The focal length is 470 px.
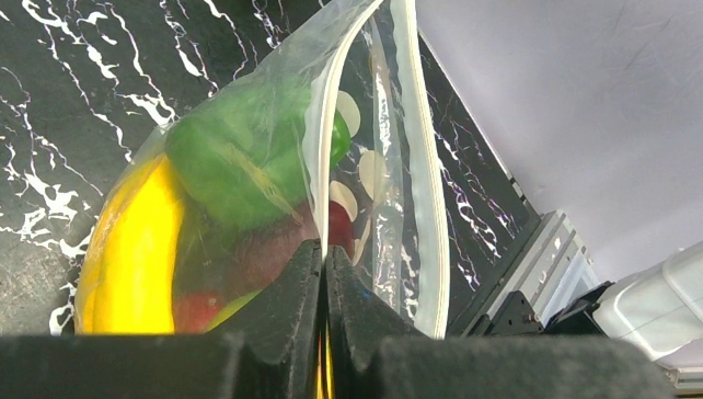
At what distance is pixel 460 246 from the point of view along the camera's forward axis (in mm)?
547

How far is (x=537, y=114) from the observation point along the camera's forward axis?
0.661 metres

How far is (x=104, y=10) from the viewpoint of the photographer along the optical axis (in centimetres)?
36.5

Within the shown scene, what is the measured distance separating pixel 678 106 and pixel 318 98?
57.3cm

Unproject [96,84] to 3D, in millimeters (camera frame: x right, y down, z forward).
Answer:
(-189, -85, 342)

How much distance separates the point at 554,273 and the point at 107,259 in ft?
1.918

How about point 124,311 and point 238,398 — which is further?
point 124,311

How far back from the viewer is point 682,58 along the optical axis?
0.543 metres

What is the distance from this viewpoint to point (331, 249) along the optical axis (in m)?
0.137

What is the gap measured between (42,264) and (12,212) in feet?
0.123

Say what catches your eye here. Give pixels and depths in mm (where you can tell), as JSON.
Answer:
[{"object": "yellow banana", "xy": [131, 249], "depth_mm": 228}, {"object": "green pepper", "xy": [235, 157]}]

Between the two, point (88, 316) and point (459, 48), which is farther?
point (459, 48)

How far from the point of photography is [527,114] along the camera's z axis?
0.667 metres

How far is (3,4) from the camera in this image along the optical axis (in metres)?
0.318

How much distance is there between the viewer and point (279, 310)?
0.295 feet

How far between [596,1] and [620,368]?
0.641 m

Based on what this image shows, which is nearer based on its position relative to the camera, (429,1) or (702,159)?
(702,159)

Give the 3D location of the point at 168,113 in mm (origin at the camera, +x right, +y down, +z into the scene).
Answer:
(-147, -69, 371)
